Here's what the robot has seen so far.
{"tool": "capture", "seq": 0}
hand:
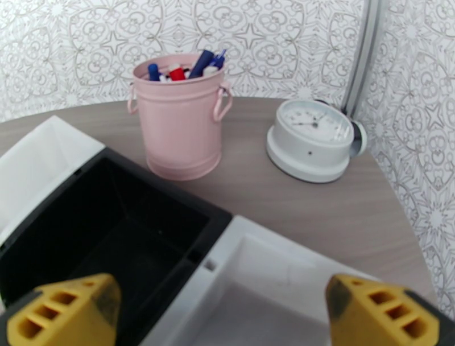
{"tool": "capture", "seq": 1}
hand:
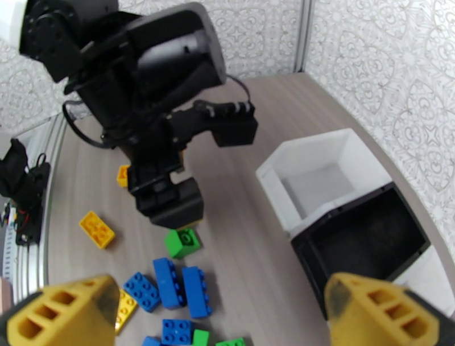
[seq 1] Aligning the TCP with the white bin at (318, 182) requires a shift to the right.
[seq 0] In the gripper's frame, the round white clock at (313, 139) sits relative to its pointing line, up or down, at 8 mm up.
